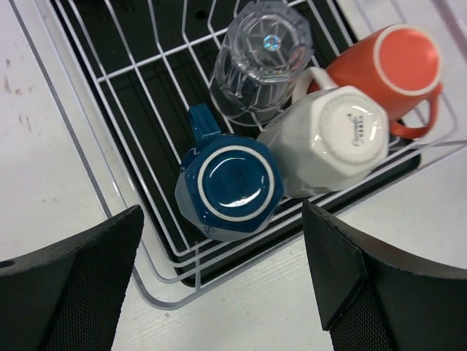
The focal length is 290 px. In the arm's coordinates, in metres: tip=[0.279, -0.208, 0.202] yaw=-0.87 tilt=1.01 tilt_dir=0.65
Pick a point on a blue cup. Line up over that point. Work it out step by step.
Blue cup: pixel (230, 183)
Where the gripper would land: (220, 225)
Error right in the image ≈ 0.006 m
Error up in the image ≈ 0.024 m
Image right, in the arm's axes = (cos(yaw), sin(yaw)) = (cos(-0.87), sin(-0.87)) = (0.645, -0.764)
Image up, in the arm's axes = (-sin(yaw), cos(yaw)) = (0.764, 0.645)
Move = error right · image right + error up · image up = 0.006 · (0.645, -0.764) + 0.024 · (0.764, 0.645) = (0.022, 0.011) m
Target = tip + move = (0.279, -0.208) + (0.022, 0.011) = (0.301, -0.197) m
Length of the move = √(0.022² + 0.011²) = 0.025 m
Already lined up (within 0.02 m)? 0.025 ≥ 0.02, so no
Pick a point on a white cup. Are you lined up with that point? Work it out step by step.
White cup: pixel (336, 140)
Where the gripper would land: (220, 225)
Error right in the image ≈ 0.074 m
Error up in the image ≈ 0.054 m
Image right, in the arm's axes = (cos(yaw), sin(yaw)) = (cos(-0.87), sin(-0.87)) = (0.645, -0.764)
Image up, in the arm's axes = (-sin(yaw), cos(yaw)) = (0.764, 0.645)
Move = error right · image right + error up · image up = 0.074 · (0.645, -0.764) + 0.054 · (0.764, 0.645) = (0.089, -0.022) m
Target = tip + move = (0.279, -0.208) + (0.089, -0.022) = (0.368, -0.230) m
Length of the move = √(0.089² + (-0.022)²) = 0.092 m
Lined up (within 0.02 m)? 0.092 ≥ 0.02, so no
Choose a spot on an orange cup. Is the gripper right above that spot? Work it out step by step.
Orange cup: pixel (398, 61)
Where the gripper would land: (220, 225)
Error right in the image ≈ 0.130 m
Error up in the image ≈ 0.118 m
Image right, in the arm's axes = (cos(yaw), sin(yaw)) = (cos(-0.87), sin(-0.87)) = (0.645, -0.764)
Image up, in the arm's axes = (-sin(yaw), cos(yaw)) = (0.764, 0.645)
Move = error right · image right + error up · image up = 0.130 · (0.645, -0.764) + 0.118 · (0.764, 0.645) = (0.174, -0.023) m
Target = tip + move = (0.279, -0.208) + (0.174, -0.023) = (0.453, -0.231) m
Length of the move = √(0.174² + (-0.023)²) = 0.176 m
Lined up (within 0.02 m)? 0.176 ≥ 0.02, so no
